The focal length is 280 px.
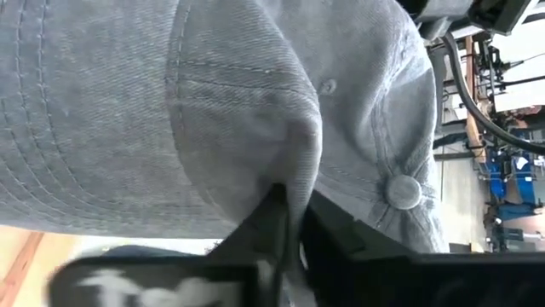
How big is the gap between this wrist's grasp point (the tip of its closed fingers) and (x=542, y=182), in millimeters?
6805

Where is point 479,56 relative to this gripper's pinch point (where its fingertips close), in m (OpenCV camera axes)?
(2.597, -1.188, 3.294)

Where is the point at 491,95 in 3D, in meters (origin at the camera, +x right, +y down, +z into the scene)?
(2.488, -0.615, 3.072)

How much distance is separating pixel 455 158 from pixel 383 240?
3739mm

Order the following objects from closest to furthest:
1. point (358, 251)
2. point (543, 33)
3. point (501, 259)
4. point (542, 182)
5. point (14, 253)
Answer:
point (501, 259), point (358, 251), point (14, 253), point (543, 33), point (542, 182)

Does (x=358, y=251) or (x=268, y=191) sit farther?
(x=268, y=191)

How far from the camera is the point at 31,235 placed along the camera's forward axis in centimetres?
29.4

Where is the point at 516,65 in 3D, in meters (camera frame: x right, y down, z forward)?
(3.046, -1.056, 3.384)

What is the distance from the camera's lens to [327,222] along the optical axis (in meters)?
0.07

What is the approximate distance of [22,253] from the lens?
286 millimetres

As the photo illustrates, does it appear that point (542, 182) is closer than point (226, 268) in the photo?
No

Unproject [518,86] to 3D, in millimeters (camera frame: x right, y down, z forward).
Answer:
(2877, -743, 3174)

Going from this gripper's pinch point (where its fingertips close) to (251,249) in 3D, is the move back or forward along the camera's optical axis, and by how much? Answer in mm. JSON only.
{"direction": "back", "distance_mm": 50}

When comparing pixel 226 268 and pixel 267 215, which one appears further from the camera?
pixel 267 215

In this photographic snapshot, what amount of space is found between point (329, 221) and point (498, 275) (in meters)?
0.04

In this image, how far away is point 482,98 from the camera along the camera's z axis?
309.6 cm

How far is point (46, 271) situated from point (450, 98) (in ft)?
12.97

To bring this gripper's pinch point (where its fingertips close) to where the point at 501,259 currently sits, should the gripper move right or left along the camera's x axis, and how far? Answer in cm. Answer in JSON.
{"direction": "right", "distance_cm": 1.8}

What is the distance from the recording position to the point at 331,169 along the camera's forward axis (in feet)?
0.45

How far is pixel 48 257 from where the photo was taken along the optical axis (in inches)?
11.86

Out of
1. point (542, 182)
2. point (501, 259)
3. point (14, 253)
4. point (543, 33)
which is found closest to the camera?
point (501, 259)

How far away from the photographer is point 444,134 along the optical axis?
3005 millimetres

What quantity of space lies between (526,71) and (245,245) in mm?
4580

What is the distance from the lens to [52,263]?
0.30 metres

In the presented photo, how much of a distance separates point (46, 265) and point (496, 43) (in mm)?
4718

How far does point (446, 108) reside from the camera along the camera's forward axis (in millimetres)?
3282

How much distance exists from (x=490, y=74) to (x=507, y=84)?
0.25 meters
